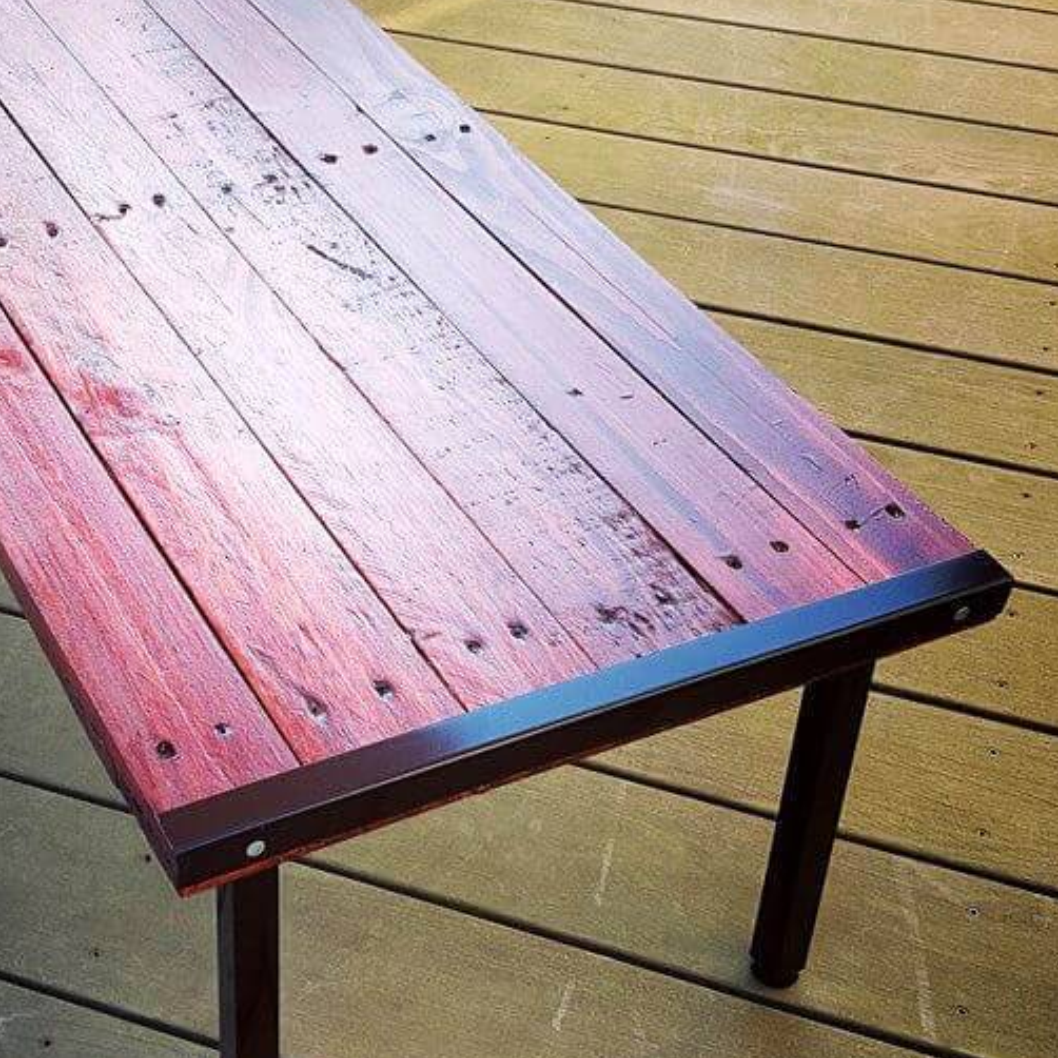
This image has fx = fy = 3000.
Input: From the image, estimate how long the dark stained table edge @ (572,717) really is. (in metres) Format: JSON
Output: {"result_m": 0.58}
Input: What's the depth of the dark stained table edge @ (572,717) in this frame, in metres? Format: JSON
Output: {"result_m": 1.94}
